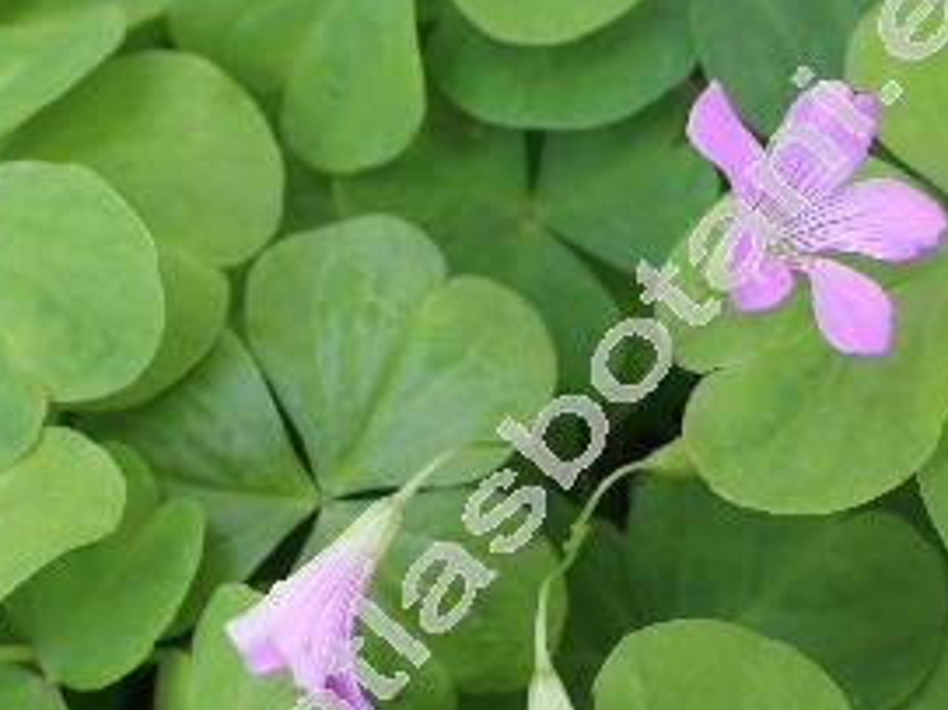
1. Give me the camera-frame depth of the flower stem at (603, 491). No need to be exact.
0.22 metres
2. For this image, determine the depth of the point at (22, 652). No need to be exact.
0.23 metres
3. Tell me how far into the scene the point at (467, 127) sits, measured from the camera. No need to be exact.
0.25 metres
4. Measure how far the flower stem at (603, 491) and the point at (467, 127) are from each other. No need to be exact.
0.05 metres
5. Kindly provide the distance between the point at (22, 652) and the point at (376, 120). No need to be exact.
0.05 metres
